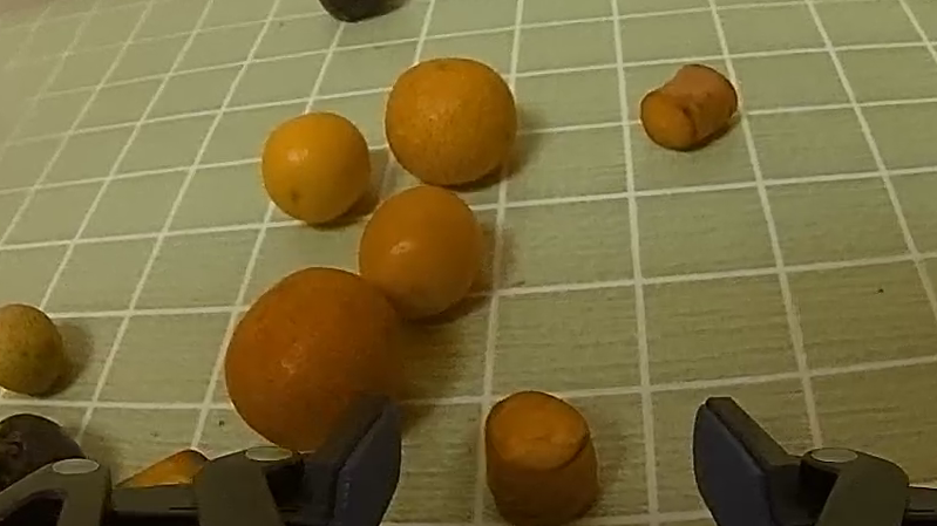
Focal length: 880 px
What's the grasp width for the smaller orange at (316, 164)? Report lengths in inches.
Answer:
About 1.3 in, judging by the image.
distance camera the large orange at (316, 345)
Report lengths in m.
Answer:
That's 0.183 m.
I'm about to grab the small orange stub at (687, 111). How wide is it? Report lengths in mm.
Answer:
roughly 30 mm
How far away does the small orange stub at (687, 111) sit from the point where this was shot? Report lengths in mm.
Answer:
The small orange stub at (687, 111) sits about 258 mm away.
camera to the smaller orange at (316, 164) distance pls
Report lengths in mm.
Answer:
Somewhere near 247 mm.
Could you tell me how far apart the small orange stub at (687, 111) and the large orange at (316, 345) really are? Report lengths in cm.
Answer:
Roughly 13.1 cm.
